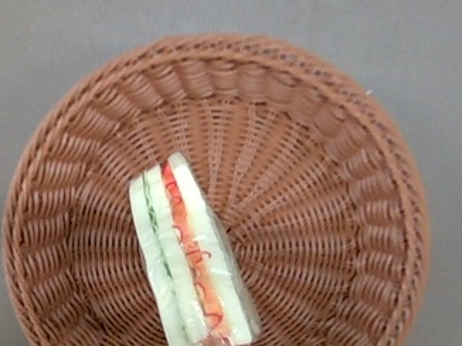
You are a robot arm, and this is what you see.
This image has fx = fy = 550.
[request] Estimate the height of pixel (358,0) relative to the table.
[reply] 0.0 centimeters
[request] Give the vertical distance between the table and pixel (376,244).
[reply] 3.2 centimeters
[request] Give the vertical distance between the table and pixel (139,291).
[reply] 1.7 centimeters
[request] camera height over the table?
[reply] 42.6 centimeters
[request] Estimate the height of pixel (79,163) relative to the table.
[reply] 2.5 centimeters
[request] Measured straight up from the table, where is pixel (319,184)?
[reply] 1.6 centimeters
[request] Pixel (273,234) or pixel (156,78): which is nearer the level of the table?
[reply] pixel (273,234)
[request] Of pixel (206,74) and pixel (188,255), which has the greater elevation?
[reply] pixel (188,255)
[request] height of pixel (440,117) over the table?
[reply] 0.0 centimeters
